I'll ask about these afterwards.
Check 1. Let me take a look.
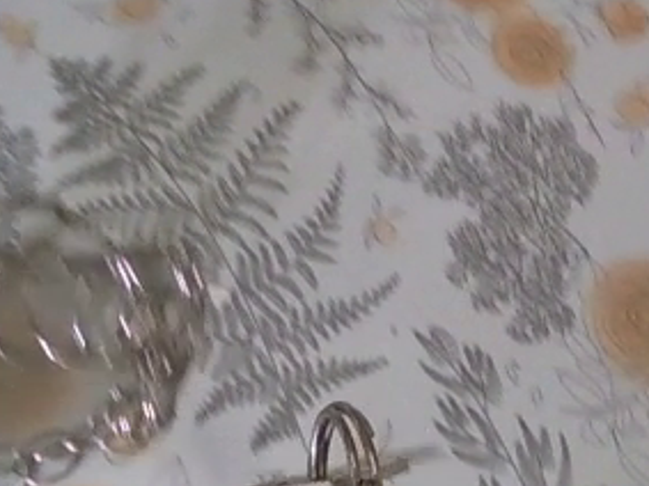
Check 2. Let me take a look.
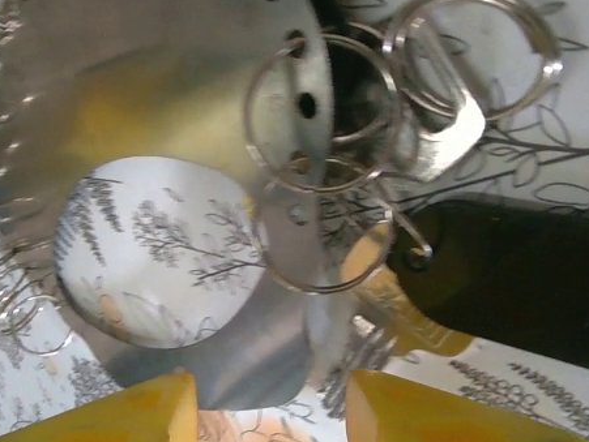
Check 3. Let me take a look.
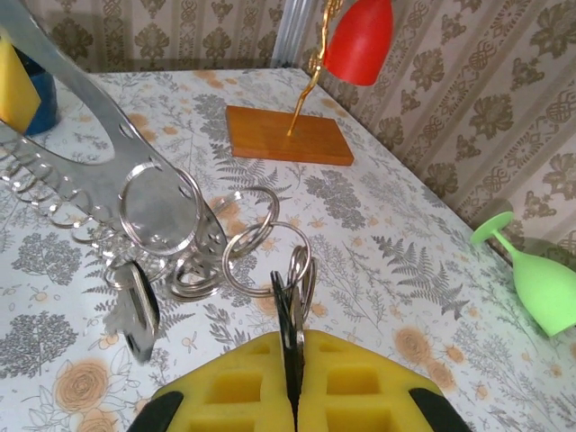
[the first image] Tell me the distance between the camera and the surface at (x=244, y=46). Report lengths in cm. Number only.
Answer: 32.4
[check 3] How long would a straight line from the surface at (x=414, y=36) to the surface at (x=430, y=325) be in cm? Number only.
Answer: 49.3
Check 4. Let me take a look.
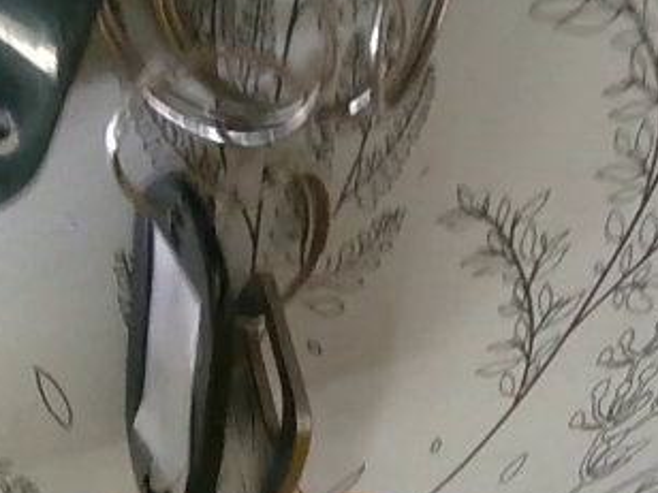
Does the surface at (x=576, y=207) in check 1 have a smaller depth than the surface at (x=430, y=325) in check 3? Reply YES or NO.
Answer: YES
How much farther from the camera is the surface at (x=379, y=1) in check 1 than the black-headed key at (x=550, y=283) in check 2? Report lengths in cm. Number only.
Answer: 25.7
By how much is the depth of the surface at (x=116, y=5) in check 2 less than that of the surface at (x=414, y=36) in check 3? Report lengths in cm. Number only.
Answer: 51.0
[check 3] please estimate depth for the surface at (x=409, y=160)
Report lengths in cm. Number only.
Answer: 69.0
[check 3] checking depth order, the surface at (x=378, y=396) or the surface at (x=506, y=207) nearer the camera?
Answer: surface at (x=378, y=396)
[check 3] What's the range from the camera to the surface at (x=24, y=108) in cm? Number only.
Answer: 15.3
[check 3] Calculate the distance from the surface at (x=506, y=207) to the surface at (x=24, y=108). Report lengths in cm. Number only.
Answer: 62.4
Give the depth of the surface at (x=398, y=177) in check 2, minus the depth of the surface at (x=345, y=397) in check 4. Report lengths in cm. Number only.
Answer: -3.3
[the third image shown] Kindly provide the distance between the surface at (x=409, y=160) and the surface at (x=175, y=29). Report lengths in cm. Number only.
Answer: 53.6
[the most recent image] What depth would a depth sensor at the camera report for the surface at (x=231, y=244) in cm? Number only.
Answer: 9.4
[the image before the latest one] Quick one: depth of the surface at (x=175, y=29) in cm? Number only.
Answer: 70.2
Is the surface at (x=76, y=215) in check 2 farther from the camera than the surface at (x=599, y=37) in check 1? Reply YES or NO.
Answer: NO
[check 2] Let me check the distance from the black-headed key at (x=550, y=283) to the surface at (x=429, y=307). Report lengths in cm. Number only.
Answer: 2.1
